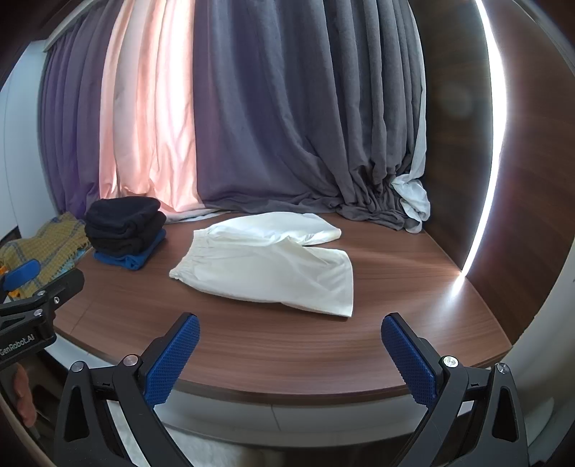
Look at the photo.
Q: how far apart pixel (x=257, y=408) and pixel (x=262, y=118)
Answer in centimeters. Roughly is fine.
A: 76 cm.
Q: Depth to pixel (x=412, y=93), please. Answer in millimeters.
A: 475 mm.
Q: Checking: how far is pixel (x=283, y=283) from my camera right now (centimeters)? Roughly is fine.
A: 44 cm.
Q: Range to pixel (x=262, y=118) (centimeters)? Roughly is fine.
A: 64 cm.
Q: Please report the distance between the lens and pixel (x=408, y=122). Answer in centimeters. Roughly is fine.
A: 52 cm.
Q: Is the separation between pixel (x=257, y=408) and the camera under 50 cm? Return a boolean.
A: True
